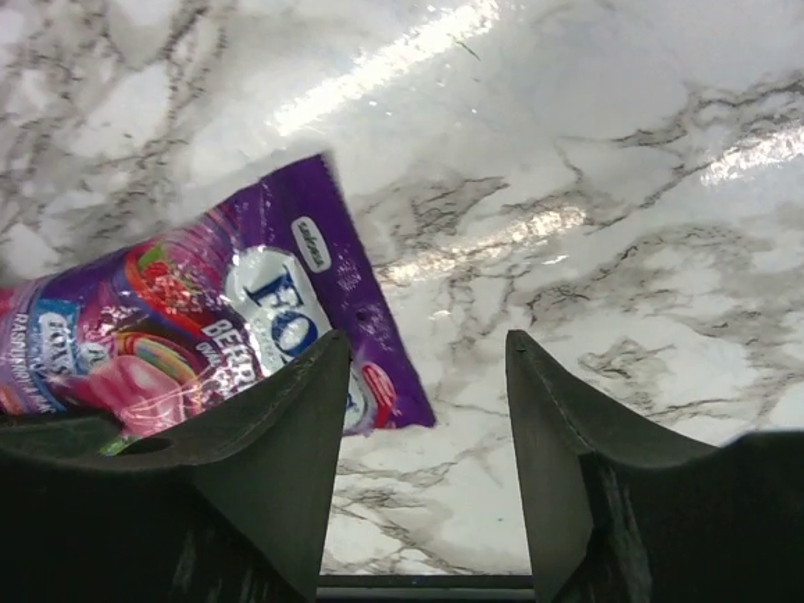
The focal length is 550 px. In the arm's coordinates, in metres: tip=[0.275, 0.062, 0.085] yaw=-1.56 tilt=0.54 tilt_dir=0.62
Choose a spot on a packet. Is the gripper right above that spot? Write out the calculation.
Packet: at (149, 332)
Spot straight below the gripper: (492, 248)
Error right in the image ~ -0.130 m
Error up in the image ~ -0.034 m
Image right, in the arm's axes = (cos(yaw), sin(yaw)) = (cos(-1.56), sin(-1.56)) = (0.011, -1.000)
Image up, in the arm's axes = (-sin(yaw), cos(yaw)) = (1.000, 0.011)
Move = error right * image right + error up * image up = -0.130 * (0.011, -1.000) + (-0.034) * (1.000, 0.011) = (-0.035, 0.130) m
New position = tip + move = (0.275, 0.062) + (-0.035, 0.130) = (0.240, 0.192) m
Distance to move = sqrt((-0.035)**2 + 0.130**2) = 0.135 m
Lined up (within 0.02 m)? 0.135 >= 0.02, so no
